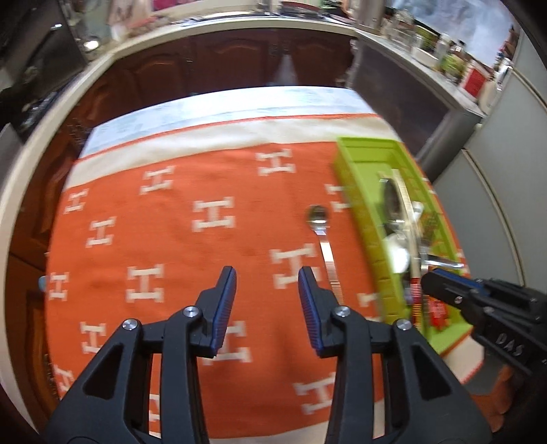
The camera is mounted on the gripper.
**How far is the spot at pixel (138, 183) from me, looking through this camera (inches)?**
10.6 in

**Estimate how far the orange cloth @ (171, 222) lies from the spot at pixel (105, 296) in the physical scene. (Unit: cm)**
13.3 cm

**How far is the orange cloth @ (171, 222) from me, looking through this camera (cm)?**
24.1 cm

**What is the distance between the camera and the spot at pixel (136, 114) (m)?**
0.371 m

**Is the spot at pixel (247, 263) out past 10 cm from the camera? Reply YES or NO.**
YES

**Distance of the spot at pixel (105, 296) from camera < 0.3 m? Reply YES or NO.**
YES

